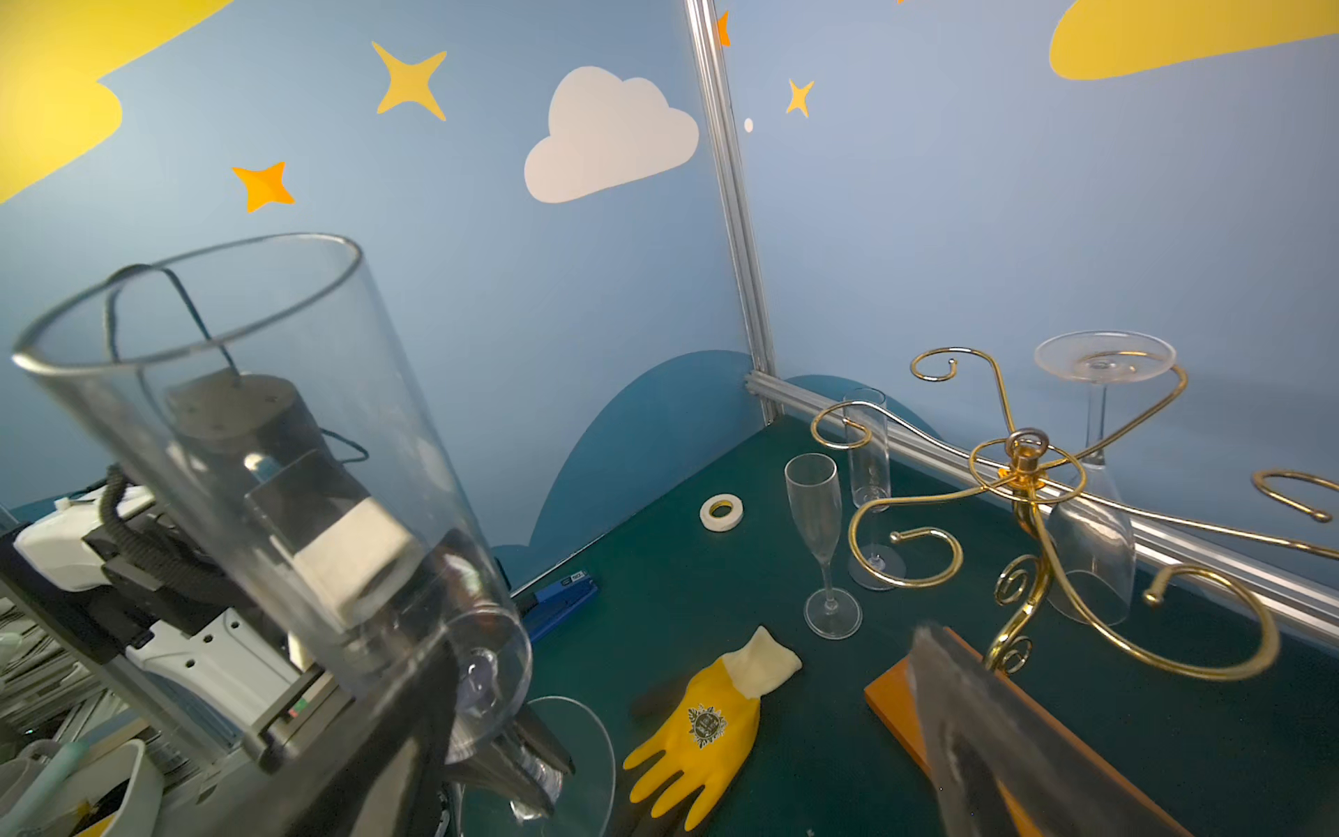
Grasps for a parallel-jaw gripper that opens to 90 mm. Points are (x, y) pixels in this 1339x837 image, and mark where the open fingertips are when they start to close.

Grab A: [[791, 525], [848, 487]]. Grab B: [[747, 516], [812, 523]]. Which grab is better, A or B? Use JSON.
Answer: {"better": "A", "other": "misses"}

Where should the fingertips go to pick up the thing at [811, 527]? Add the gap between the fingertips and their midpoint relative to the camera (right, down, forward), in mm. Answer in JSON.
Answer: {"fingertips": [[777, 513], [855, 491]], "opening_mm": 87, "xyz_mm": [156, 112, 506]}

